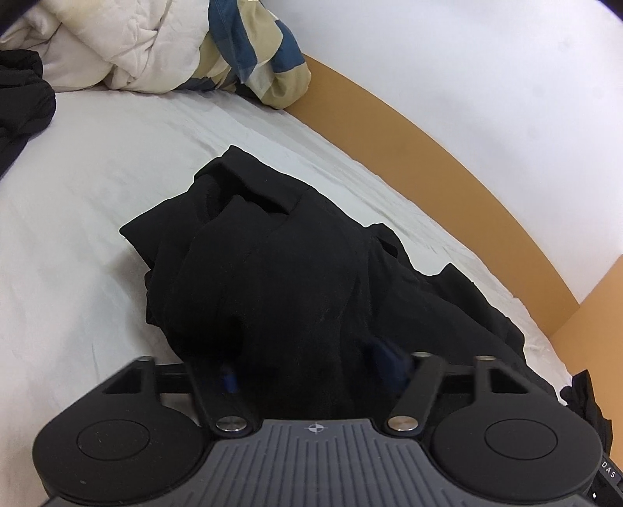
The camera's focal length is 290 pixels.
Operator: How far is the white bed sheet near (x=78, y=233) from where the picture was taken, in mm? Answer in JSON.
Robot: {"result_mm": 141}
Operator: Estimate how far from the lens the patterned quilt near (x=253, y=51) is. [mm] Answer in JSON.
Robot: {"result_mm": 437}
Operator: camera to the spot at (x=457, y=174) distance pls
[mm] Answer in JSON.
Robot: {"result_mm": 864}
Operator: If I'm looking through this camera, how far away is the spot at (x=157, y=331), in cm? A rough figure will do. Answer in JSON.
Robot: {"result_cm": 14}
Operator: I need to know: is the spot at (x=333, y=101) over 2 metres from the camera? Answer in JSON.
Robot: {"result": false}
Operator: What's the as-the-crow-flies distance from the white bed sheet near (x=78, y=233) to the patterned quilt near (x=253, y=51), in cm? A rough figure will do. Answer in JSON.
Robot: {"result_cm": 49}
